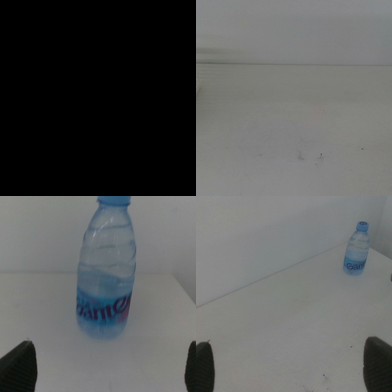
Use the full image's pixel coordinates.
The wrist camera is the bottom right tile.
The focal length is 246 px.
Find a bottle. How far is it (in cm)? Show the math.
Position in the image: (356, 242)
Endpoints: (351, 274), (364, 221)
Size in the image = √((364 − 351)² + (274 − 221)²) = 55 px
Physical size ≈ 16.3 cm
Depth = focal length × physical size / size in the image = 246 × 16.3 / 55 = 72.9 cm
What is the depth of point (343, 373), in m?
0.530
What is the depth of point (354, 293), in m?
0.705
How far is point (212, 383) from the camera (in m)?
0.114
